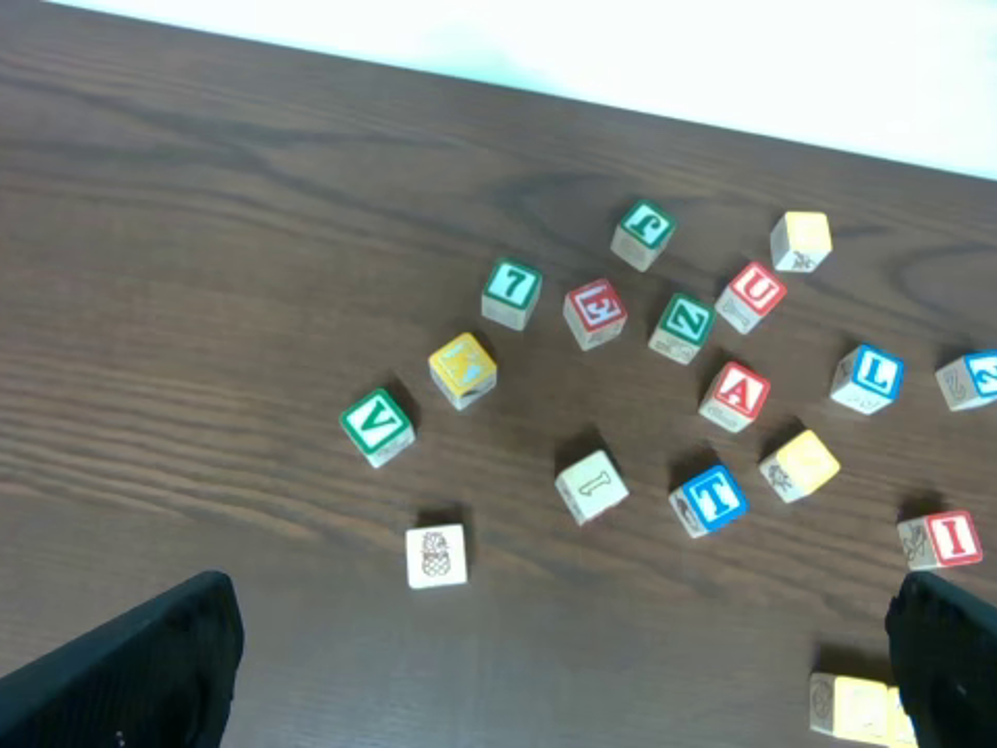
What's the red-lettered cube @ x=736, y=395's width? 1.3 inches
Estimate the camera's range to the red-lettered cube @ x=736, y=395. 16.3 inches
